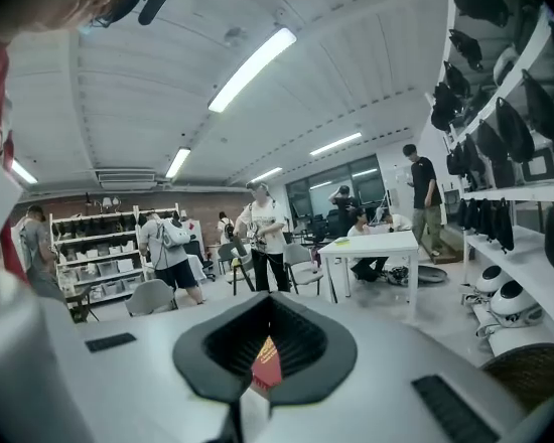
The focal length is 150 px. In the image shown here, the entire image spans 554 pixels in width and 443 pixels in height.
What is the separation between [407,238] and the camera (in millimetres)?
1071

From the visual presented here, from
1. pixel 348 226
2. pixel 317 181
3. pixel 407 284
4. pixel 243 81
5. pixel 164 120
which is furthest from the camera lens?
pixel 317 181

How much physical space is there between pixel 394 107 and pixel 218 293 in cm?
491.9

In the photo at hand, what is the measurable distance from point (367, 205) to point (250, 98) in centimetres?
419.3

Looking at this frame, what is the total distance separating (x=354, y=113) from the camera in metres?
2.412

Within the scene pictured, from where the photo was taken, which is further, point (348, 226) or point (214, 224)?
point (214, 224)

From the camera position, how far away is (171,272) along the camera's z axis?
1694 mm

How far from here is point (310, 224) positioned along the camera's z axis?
4.909m

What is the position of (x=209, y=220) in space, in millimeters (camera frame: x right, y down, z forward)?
(-2179, -11, 4599)

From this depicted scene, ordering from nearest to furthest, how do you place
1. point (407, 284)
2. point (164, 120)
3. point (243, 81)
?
point (243, 81) → point (407, 284) → point (164, 120)

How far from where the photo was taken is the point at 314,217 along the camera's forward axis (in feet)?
15.858

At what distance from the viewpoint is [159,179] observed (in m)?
3.181

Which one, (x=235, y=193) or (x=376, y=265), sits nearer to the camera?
(x=376, y=265)

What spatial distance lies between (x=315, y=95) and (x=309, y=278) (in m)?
2.610

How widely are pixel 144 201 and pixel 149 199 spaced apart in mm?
150

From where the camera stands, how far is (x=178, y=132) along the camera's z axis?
2088 millimetres

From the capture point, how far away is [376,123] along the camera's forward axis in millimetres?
2792

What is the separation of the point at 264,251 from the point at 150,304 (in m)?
1.286

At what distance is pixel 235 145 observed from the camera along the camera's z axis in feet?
9.947

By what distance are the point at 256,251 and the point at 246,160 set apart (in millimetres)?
2985

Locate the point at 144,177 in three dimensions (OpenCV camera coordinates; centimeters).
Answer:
(-306.4, -100.6, 274.1)

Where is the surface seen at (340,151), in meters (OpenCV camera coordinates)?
(1.967, -2.132, 4.203)

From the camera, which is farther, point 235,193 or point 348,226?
point 235,193
